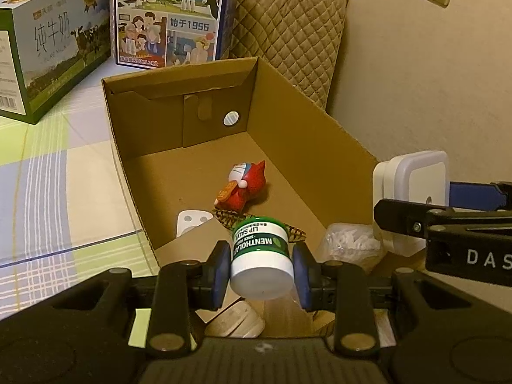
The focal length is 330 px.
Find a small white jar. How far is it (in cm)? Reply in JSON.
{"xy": [259, 261], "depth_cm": 13.5}
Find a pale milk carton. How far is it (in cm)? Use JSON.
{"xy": [39, 44], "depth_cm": 39.1}
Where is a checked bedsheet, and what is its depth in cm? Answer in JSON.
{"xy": [9, 176], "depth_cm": 35.4}
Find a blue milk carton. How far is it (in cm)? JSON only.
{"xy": [175, 0], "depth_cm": 50.6}
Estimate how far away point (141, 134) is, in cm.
40.2
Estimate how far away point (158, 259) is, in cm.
28.9
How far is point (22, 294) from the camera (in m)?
0.253
